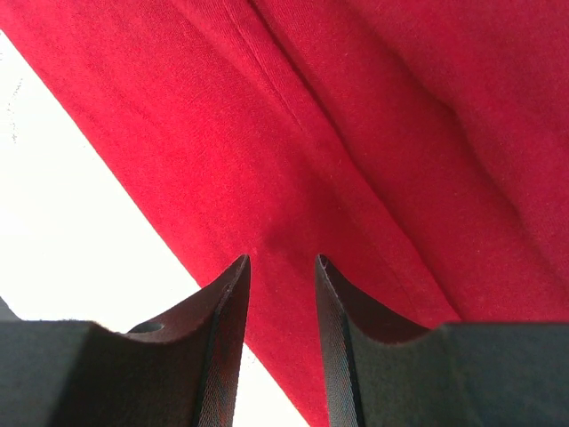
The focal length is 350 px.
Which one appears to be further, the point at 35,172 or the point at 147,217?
the point at 35,172

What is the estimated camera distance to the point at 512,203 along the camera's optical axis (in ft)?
0.38

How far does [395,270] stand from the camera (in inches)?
5.62

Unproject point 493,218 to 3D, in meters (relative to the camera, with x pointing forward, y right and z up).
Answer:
(0.121, 0.073, 0.000)

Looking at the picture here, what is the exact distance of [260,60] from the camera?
0.430 feet

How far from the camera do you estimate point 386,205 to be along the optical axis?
134mm

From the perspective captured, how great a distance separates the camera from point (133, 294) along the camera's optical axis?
23.1cm

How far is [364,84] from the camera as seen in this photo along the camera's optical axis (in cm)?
12.1

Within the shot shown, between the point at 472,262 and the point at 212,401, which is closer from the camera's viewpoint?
the point at 212,401

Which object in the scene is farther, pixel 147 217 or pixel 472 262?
pixel 147 217

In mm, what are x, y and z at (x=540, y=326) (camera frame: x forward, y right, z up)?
(34, 25, -11)

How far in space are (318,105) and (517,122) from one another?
0.07m

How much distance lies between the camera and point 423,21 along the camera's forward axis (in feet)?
0.35

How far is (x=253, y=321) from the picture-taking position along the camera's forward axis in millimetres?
188

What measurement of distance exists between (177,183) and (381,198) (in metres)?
0.10

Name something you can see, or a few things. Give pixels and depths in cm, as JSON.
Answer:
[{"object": "red cloth", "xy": [356, 133], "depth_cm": 12.9}]

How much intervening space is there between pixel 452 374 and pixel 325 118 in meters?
0.11

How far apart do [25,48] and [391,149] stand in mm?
196
